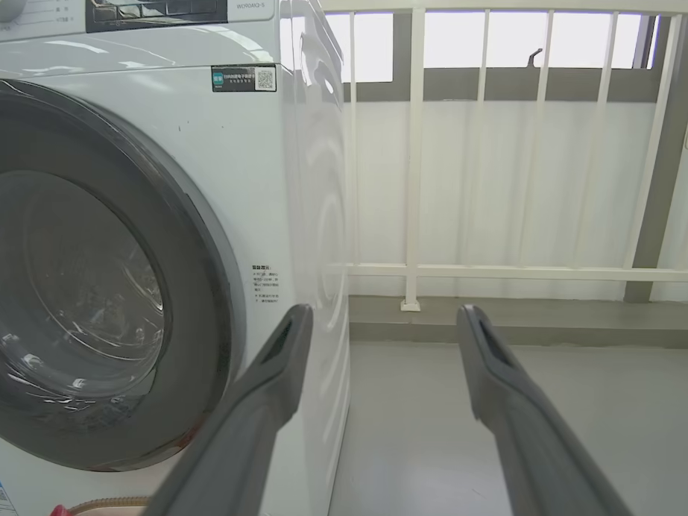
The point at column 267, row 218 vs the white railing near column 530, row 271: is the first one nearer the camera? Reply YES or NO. YES
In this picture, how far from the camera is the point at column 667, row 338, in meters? 1.102 meters
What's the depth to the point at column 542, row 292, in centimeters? 134.5 centimeters
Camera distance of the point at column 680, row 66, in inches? 39.0 inches
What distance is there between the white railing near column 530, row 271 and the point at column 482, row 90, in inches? 24.7 inches
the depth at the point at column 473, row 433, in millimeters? 811 millimeters
